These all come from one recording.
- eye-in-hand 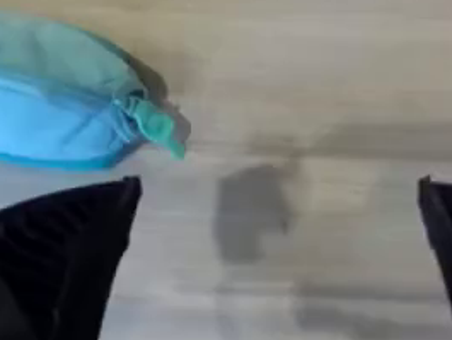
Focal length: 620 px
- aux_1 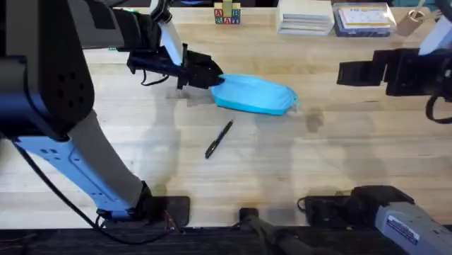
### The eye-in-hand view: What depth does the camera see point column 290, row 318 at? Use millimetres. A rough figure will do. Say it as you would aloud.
three hundred ninety-five millimetres

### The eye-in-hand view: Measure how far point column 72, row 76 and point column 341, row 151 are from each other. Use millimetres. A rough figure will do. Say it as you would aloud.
one hundred sixty-eight millimetres

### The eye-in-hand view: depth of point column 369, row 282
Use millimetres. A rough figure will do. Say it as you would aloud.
three hundred ninety millimetres

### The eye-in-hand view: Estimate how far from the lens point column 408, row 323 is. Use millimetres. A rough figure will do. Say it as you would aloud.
three hundred eighty-seven millimetres

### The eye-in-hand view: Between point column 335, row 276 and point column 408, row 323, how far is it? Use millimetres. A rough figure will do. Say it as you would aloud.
fifty-four millimetres

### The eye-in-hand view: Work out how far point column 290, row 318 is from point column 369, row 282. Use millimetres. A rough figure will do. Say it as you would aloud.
fifty-four millimetres

